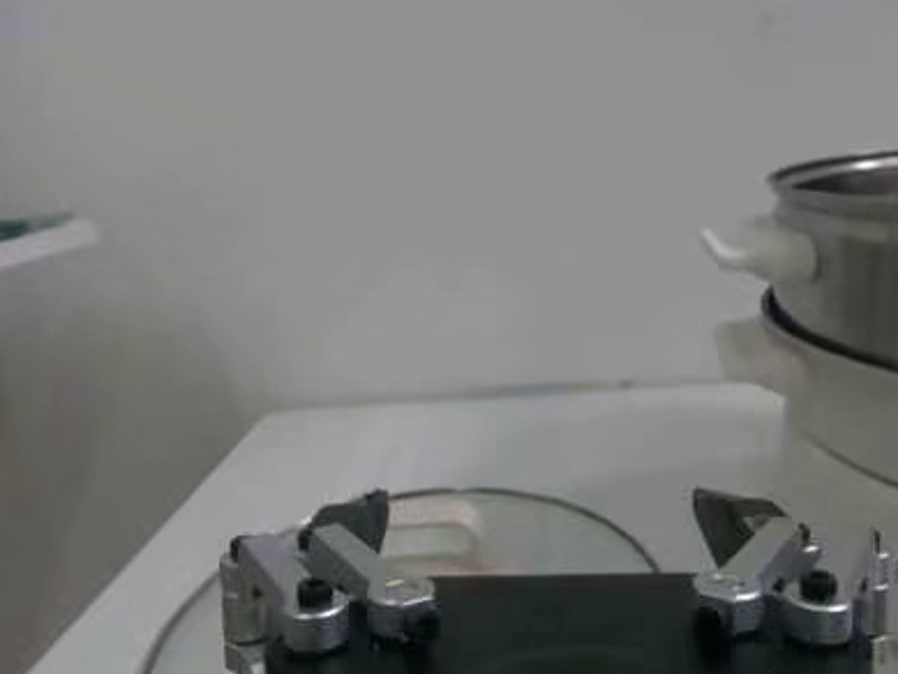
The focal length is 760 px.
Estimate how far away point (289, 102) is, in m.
0.686
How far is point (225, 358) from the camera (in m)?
0.758
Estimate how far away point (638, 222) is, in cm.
69.6
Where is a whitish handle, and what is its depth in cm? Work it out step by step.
Pixel: (765, 248)
Edge pixels: (707, 251), (816, 251)
Span in the image = 816 - 707 = 109 px
True span ~ 5.1 cm
Depth = focal length * true span / span in the image = 760 * 5.1 / 109 = 35.6 cm
